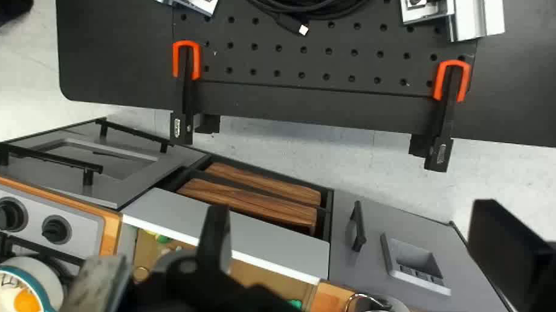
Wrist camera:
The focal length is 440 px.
The surface at [281, 276] and the surface at [86, 141]: which of them is farther from the lens?
Answer: The surface at [86, 141] is the farther one.
I'd like the distance from the camera to the surface at [257, 147].
Answer: The surface at [257, 147] sits about 1.247 meters away.
Give me the range from the camera to the surface at [480, 163].
Answer: It's about 1.155 meters away.
Find out if the surface at [340, 31] is farther than 0.23 meters from the camera
Answer: yes
Distance between the surface at [281, 276] and the surface at [257, 147] please
Answer: It comes to 0.546 meters.
So how far is the surface at [30, 26] from the surface at [340, 31]?
Answer: 1.188 meters or so.
